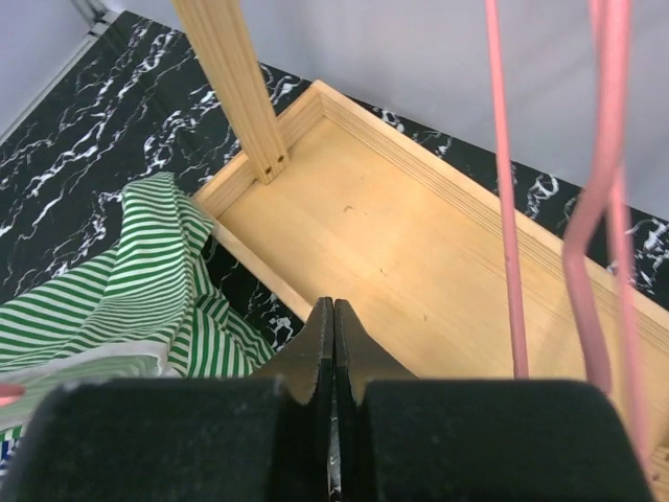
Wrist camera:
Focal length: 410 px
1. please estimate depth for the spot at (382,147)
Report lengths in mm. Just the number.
515
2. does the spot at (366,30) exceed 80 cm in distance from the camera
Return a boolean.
False
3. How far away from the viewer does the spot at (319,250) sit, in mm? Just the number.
495
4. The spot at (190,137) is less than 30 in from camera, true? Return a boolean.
True
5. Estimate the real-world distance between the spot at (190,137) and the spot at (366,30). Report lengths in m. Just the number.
0.284
